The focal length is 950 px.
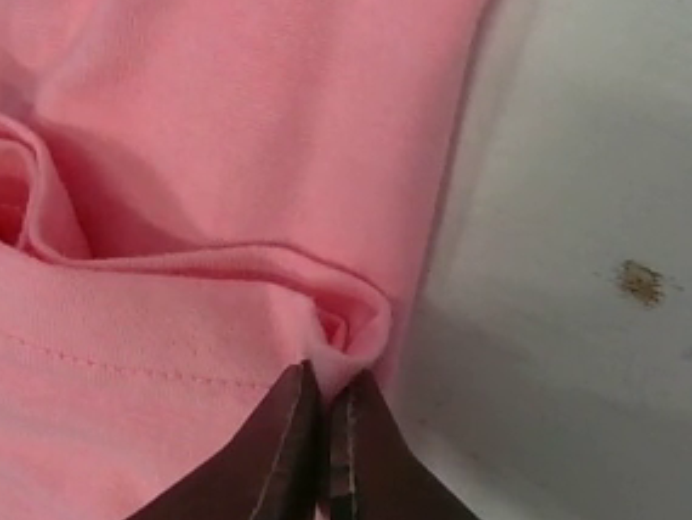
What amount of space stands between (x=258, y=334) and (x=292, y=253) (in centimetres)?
1.4

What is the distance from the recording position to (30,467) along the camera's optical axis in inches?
7.21

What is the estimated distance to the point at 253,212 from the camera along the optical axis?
0.148 m

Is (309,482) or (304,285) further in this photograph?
(304,285)

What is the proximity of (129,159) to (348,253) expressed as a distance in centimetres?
4.1

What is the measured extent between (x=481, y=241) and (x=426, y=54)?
0.028m

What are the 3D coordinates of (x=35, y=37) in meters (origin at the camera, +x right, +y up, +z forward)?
(-0.053, 0.038, 0.164)

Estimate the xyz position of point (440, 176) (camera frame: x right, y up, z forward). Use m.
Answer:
(0.013, 0.012, 0.135)

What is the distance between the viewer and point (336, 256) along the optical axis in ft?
0.472

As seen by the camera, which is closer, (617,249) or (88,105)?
(617,249)

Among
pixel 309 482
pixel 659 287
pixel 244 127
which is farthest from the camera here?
pixel 244 127

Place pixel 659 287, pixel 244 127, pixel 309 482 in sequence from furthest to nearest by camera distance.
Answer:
pixel 244 127 → pixel 659 287 → pixel 309 482

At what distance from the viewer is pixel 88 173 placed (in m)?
0.162

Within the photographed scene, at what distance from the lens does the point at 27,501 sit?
0.620 ft

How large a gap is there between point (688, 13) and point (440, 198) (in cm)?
4.3

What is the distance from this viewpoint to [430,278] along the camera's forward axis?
14.3 cm

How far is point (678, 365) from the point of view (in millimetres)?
124

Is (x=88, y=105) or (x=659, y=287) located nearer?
(x=659, y=287)

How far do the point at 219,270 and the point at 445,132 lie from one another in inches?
1.73

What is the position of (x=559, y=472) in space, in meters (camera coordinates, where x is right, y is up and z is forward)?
(0.032, -0.031, 0.139)

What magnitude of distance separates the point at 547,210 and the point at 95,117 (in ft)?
0.249

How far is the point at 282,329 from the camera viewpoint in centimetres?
14.7

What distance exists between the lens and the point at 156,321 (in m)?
0.153
